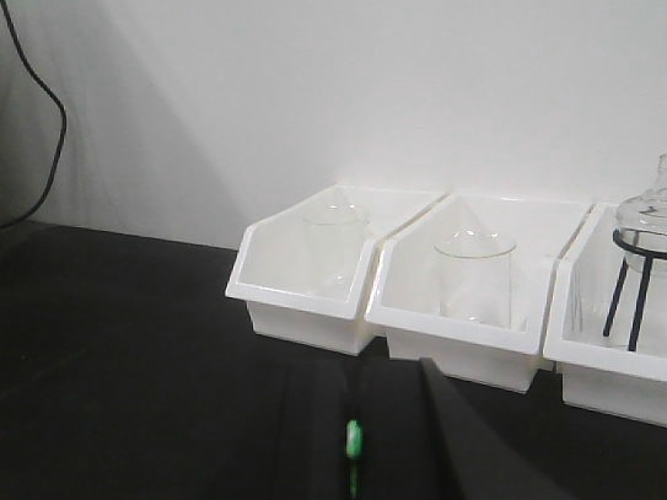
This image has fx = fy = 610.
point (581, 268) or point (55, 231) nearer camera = Point (581, 268).
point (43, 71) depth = 1000 mm.
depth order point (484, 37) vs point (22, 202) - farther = Point (22, 202).
